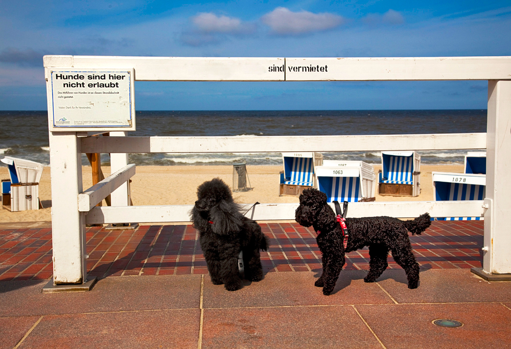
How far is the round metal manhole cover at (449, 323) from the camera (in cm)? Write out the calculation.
Endpoints: (431, 321), (462, 325)
Real size ≈ 23.2 cm
Apparent size = √((462 − 431)² + (325 − 321)²) = 31 px
Focal length ≈ 430 px
Depth = focal length × real size ÷ apparent size = 430 × 23.2 ÷ 31 = 321.8 cm
